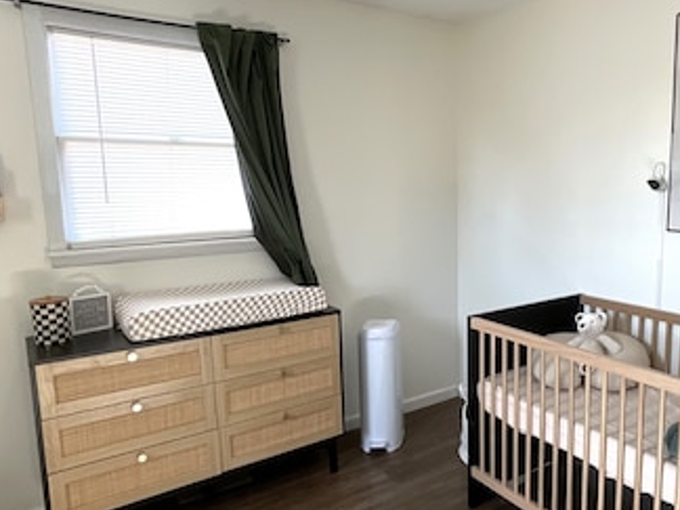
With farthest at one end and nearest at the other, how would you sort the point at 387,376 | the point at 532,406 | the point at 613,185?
the point at 387,376 > the point at 613,185 > the point at 532,406

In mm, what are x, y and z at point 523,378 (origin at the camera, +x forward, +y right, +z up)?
(2285, 811, -541)

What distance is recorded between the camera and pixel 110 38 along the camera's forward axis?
271cm

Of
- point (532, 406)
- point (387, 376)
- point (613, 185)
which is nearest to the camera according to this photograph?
point (532, 406)

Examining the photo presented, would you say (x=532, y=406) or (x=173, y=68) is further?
(x=173, y=68)

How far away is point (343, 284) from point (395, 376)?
0.63 metres

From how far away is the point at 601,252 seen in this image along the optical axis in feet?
8.52

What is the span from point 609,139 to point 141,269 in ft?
7.60

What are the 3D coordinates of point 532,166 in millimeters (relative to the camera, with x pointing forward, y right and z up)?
(2993, 1113, 503)

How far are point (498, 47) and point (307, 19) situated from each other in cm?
110

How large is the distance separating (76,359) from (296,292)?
35.6 inches

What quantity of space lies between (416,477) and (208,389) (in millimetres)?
1085

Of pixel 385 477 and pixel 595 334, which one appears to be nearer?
pixel 595 334

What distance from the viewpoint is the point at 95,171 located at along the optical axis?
275 cm

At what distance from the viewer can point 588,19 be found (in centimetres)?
255

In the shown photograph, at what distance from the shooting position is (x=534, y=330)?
8.39 ft

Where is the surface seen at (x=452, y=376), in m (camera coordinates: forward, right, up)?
(3.71, 0.80, -0.84)

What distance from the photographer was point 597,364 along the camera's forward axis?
178cm

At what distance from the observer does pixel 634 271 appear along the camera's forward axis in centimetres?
242

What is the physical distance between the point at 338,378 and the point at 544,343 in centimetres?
117

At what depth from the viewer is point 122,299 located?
2.74 meters

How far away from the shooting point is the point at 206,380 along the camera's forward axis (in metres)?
2.58

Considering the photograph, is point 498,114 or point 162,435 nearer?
point 162,435
